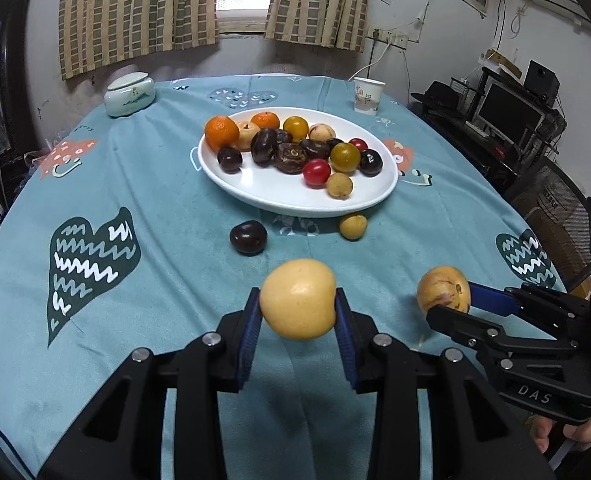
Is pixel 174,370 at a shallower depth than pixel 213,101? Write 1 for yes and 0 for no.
1

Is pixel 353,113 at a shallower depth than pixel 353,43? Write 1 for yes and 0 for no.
1

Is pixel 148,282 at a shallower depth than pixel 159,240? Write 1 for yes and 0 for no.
1

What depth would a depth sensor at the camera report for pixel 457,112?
It's 38 inches away.

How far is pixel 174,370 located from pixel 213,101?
They're about 20 inches apart.

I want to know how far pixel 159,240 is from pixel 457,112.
56 inches or so.

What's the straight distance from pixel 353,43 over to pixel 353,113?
Roughly 28 inches in a straight line.

